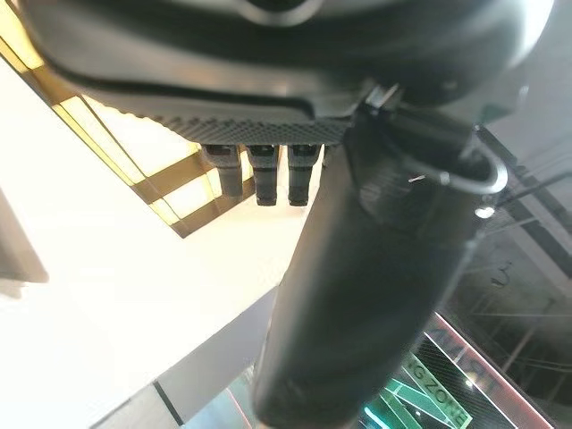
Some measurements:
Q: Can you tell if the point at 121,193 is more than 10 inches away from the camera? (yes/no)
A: yes
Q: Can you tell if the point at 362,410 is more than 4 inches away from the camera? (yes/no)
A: no
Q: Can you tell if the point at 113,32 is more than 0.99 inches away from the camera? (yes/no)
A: yes
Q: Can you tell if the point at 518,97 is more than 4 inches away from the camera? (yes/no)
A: no
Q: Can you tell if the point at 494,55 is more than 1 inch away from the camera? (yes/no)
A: yes
